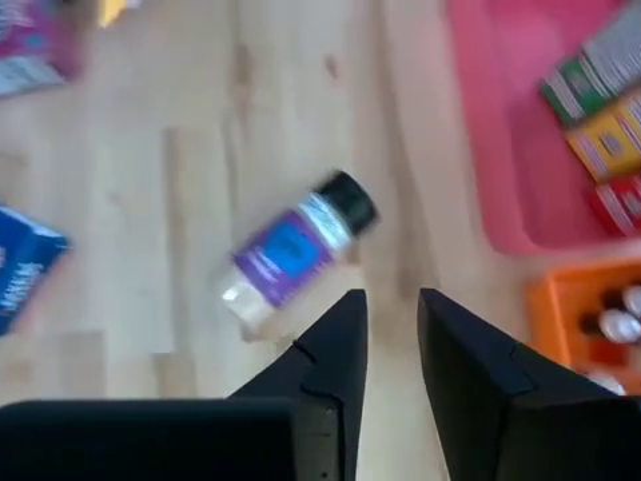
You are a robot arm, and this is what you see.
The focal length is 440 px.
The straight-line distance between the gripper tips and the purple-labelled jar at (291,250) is 16.4 cm.
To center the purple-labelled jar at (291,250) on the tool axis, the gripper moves 5.2 cm to the left and 4.3 cm down.
